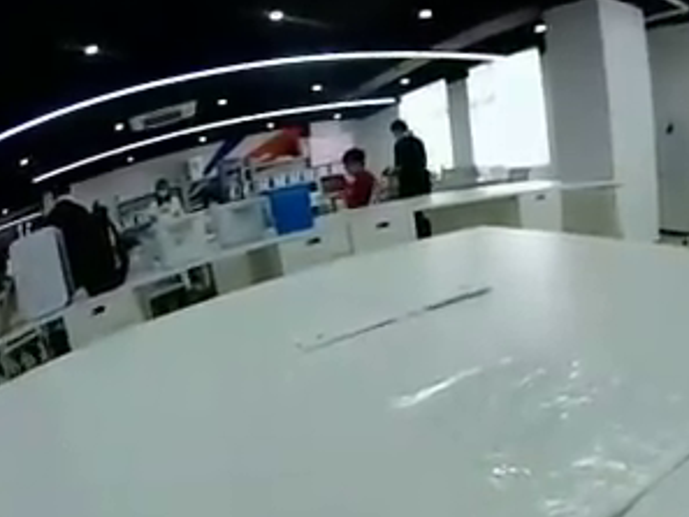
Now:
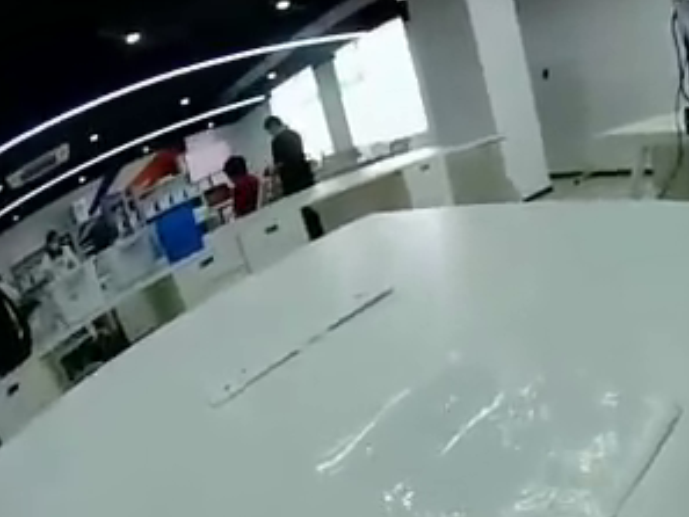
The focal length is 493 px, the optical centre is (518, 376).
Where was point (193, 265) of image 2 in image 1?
[300, 241]
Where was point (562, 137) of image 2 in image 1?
[677, 195]
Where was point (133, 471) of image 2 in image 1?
[209, 387]
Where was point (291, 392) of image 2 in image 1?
[377, 351]
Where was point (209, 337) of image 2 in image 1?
[307, 298]
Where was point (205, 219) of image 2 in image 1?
[318, 203]
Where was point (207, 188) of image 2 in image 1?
[324, 175]
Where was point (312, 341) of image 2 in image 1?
[405, 316]
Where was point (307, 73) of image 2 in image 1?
[440, 85]
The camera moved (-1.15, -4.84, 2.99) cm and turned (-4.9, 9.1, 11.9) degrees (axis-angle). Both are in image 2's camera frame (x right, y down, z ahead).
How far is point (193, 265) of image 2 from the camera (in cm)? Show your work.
Same point in image 1: (300, 241)
Lens distortion: too large to triangulate
Depth by eye: about 194.0 cm
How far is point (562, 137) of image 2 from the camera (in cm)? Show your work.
Same point in image 1: (677, 195)
Lens distortion: too large to triangulate
Depth by eye: about 472.8 cm
